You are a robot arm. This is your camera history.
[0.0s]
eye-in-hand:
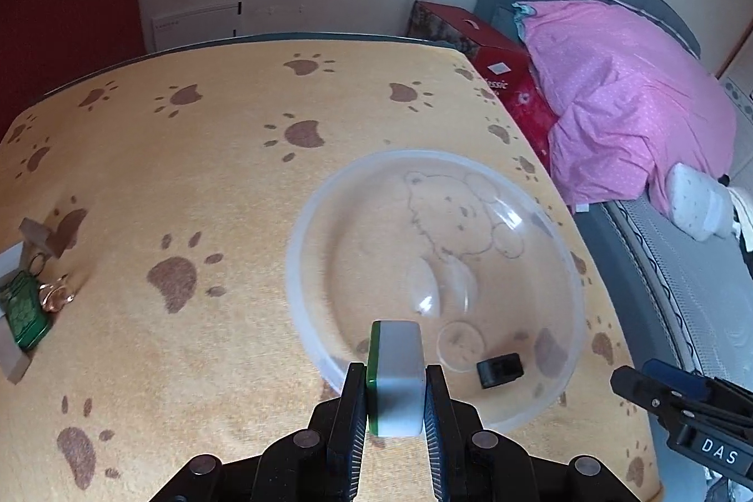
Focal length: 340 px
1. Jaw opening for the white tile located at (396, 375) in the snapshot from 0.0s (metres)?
about 0.019 m
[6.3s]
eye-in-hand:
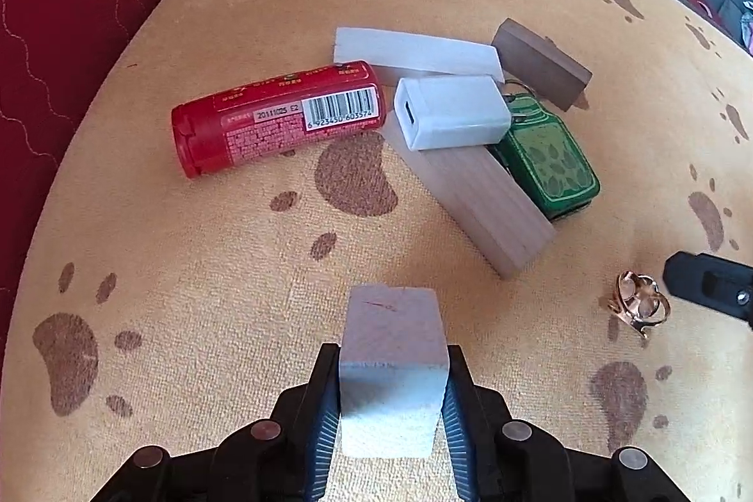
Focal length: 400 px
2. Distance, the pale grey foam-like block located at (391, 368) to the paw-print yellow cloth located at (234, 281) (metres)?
about 0.082 m
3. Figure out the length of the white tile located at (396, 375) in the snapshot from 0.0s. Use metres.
about 0.043 m
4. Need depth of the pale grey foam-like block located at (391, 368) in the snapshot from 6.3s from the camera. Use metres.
about 0.101 m
